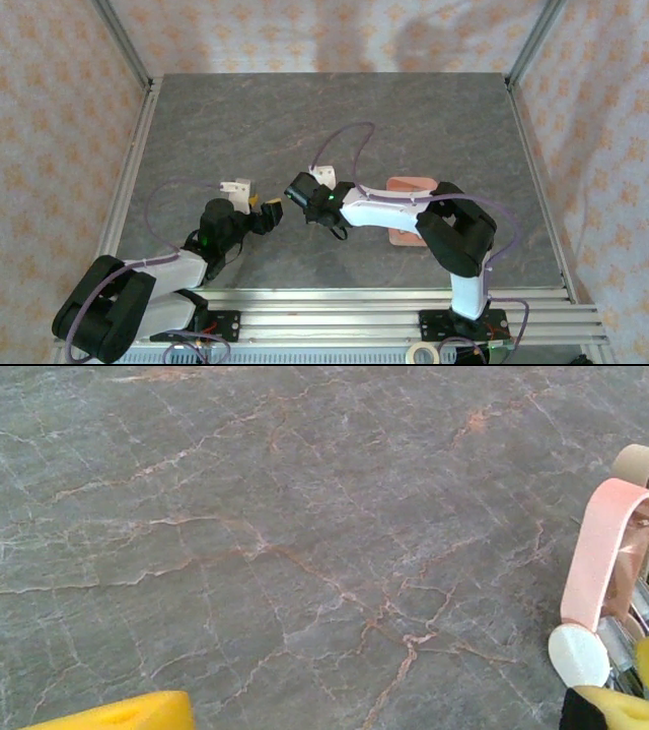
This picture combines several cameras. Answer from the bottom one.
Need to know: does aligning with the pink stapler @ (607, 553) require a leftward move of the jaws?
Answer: no
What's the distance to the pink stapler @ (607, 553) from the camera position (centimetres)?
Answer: 17.8
